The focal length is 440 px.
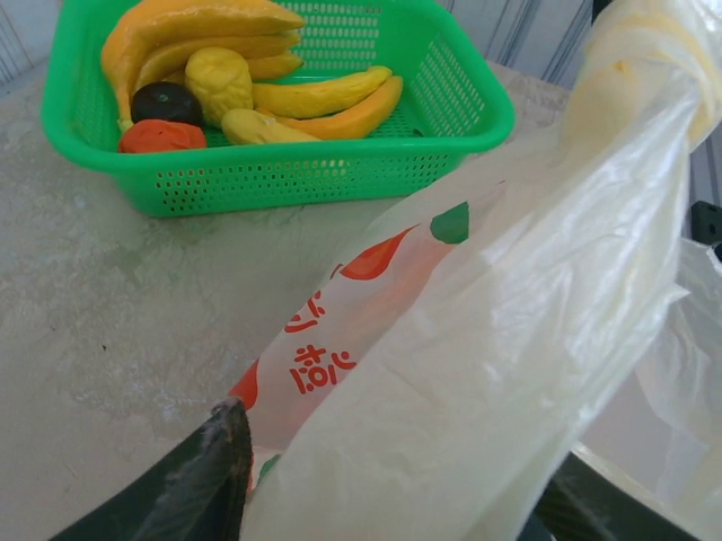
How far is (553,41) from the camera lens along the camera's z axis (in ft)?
2.077

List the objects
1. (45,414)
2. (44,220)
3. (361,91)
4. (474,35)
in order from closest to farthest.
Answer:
1. (45,414)
2. (44,220)
3. (361,91)
4. (474,35)

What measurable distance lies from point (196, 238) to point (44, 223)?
0.125 m

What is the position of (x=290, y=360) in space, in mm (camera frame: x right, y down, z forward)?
(-31, 44, 209)

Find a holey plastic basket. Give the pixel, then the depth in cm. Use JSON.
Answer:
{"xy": [339, 180], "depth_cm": 38.3}

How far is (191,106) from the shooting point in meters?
0.396

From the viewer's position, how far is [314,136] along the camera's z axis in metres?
0.430

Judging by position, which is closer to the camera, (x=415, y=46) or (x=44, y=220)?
(x=44, y=220)

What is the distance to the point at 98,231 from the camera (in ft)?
1.210

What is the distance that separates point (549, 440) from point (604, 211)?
39mm

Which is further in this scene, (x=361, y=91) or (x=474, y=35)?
(x=474, y=35)

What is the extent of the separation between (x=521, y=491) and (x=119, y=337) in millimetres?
324

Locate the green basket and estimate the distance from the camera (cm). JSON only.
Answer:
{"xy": [469, 113], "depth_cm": 43.1}

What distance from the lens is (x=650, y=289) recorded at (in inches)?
2.98

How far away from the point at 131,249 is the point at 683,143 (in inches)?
14.81

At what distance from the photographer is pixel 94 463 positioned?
0.895 ft

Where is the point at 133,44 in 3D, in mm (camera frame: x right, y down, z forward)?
(-193, -193, 377)

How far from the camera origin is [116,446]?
0.918 ft

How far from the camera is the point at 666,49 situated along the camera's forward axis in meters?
0.083
